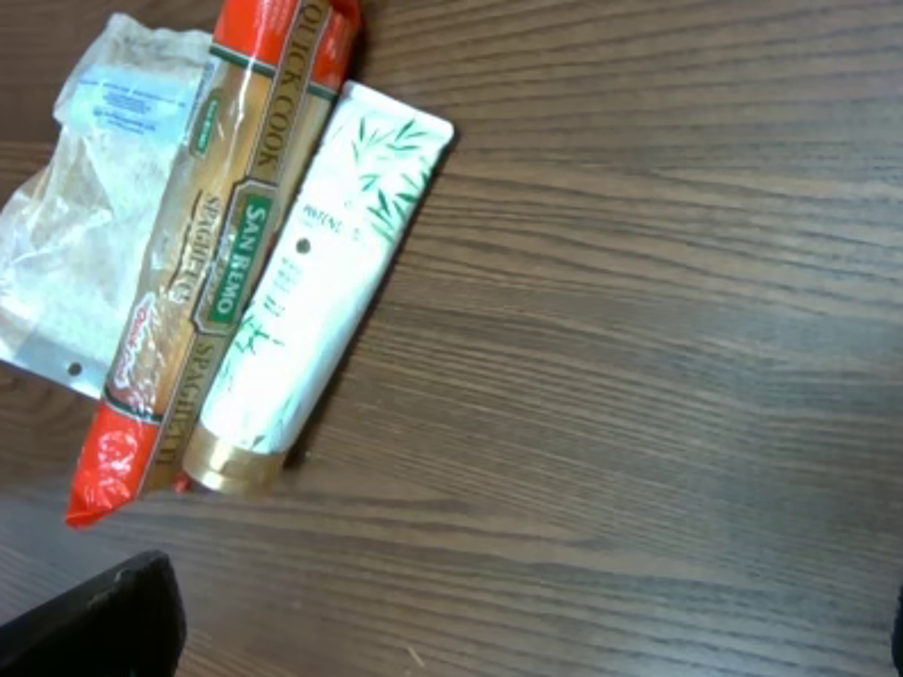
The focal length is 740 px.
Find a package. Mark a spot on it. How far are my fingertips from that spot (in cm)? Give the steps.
Where the fingertips would meet: at (531, 596), depth ≈ 9.5 cm
Package: at (386, 142), depth ≈ 35.8 cm
Ahead = object depth − fingertip depth = 35.8 − 9.5 = 26.3 cm
Right of the fingertips ≈ -7.1 cm
Down from the fingertips ≈ -12.3 cm
Total distance = √(ahead² + right² + down²) = √(26.3² + (-7.1)² + (-12.3)²) = 29.9 cm
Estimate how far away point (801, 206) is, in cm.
29.4
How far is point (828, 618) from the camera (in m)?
0.289
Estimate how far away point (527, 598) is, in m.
0.346
